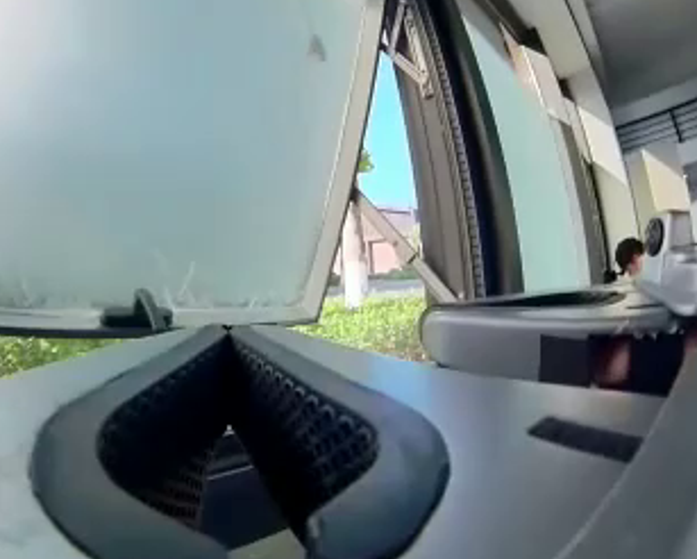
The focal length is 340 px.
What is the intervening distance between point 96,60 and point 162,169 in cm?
19.5

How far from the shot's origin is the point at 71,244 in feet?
1.277

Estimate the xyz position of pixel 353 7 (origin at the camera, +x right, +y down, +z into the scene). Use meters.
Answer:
(0.052, -0.558, 0.597)

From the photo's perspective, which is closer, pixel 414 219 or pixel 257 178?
pixel 257 178

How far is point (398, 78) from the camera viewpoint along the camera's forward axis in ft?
2.119

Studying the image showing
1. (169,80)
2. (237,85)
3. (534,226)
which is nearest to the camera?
(169,80)

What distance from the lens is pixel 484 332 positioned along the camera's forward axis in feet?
0.519

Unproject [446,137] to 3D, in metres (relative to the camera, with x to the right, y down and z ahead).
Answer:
(0.178, -0.229, 0.576)

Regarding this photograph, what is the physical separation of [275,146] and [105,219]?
0.327 m

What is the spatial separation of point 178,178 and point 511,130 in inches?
47.55

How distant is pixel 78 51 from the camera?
0.923 feet

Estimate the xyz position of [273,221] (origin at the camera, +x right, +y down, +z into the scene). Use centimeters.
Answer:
(-13.8, -10.7, 64.4)

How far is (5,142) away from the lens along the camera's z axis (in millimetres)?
265

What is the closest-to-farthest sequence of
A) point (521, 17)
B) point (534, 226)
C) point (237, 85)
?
1. point (237, 85)
2. point (534, 226)
3. point (521, 17)

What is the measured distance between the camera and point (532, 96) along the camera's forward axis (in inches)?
72.03

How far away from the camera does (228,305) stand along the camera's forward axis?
2.114 feet

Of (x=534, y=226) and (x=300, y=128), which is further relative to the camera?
(x=534, y=226)

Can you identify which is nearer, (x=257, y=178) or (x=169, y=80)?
(x=169, y=80)

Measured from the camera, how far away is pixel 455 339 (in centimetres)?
17.0

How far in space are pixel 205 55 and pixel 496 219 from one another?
537mm

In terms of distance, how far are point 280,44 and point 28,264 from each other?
565 mm

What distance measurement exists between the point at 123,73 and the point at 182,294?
1.259 ft

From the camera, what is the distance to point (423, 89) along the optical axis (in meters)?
0.599
